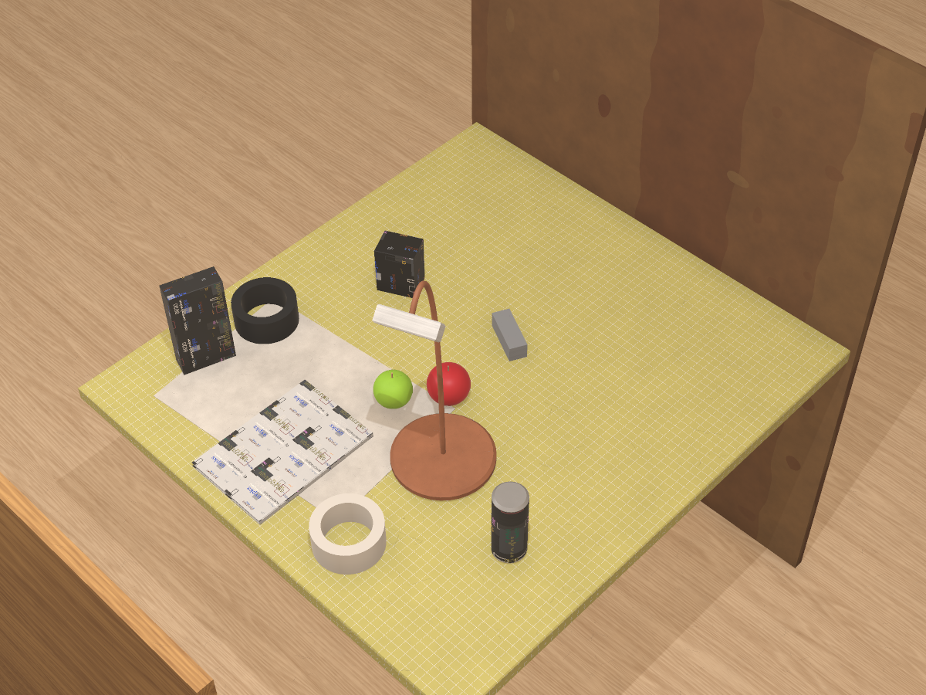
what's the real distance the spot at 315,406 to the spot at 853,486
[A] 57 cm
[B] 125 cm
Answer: [B]
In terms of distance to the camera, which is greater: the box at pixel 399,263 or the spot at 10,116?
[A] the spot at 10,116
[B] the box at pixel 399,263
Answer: [A]
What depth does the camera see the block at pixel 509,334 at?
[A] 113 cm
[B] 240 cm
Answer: [B]
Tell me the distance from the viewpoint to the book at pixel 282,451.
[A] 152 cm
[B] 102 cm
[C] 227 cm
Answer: [C]
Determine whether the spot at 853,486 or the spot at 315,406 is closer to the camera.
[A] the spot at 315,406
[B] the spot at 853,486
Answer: [A]
